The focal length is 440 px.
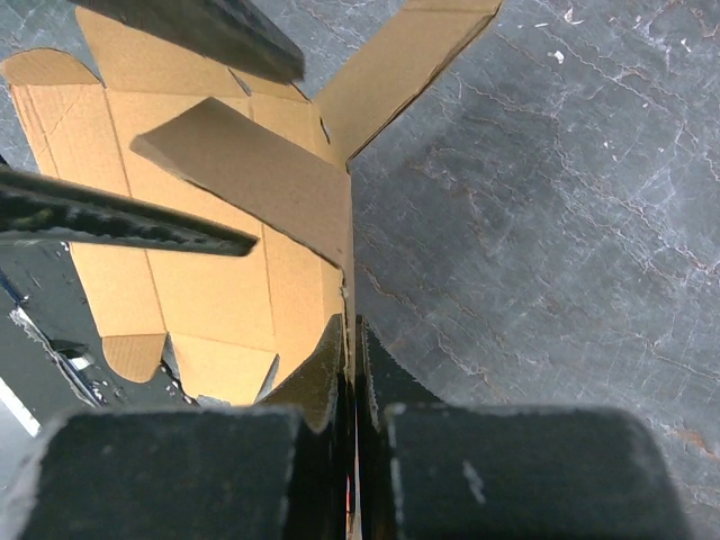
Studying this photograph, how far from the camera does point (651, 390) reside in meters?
0.301

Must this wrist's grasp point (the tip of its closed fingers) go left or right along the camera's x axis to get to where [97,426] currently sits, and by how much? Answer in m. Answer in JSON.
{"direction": "left", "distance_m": 0.018}

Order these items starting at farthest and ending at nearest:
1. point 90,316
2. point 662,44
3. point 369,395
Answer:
point 90,316
point 662,44
point 369,395

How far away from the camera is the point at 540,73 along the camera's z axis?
28.3cm

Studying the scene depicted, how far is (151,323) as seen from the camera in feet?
1.018

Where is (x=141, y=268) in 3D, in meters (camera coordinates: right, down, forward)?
(-0.142, -0.002, 0.287)

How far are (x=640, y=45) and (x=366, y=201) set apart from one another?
0.200m

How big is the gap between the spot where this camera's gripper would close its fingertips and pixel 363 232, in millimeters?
164

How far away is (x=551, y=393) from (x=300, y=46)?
296 millimetres

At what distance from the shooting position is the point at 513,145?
0.953ft

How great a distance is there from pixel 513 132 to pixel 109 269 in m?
0.281

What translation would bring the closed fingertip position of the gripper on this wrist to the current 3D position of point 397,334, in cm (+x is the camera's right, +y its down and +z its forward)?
(3.0, 2.7, 16.4)

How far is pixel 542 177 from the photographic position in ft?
0.955

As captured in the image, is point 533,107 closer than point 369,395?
No

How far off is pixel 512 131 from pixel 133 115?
0.744ft

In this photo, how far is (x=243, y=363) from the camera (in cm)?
31.8

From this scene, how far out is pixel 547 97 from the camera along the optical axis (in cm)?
28.5

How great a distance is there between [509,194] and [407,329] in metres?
0.115

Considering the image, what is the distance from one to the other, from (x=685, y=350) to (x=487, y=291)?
0.455ft

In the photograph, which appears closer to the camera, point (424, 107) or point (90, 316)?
point (424, 107)

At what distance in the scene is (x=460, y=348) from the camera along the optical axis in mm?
310

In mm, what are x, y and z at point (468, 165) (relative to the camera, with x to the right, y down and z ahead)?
(74, -70, 295)

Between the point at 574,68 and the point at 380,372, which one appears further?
the point at 574,68

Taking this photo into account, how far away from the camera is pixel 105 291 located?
0.297m

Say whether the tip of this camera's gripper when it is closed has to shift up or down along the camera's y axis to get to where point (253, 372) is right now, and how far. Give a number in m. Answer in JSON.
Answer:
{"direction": "down", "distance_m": 0.056}

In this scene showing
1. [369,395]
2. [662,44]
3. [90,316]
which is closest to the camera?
[369,395]

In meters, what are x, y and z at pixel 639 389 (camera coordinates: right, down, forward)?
(0.195, 0.082, 0.301)
